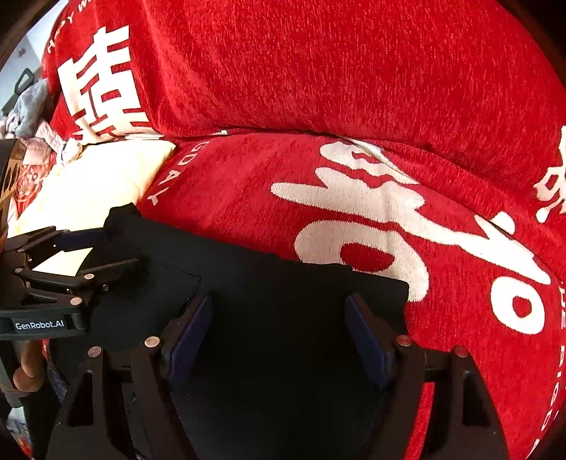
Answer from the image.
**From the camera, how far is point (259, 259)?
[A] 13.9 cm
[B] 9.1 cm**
[A]

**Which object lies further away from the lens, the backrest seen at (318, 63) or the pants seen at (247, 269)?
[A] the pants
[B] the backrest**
[B]

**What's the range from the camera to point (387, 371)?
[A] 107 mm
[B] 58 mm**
[B]

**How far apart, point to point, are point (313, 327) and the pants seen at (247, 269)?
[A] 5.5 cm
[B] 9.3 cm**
[A]

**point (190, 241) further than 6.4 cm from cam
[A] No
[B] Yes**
[B]

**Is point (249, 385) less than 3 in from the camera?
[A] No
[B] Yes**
[A]

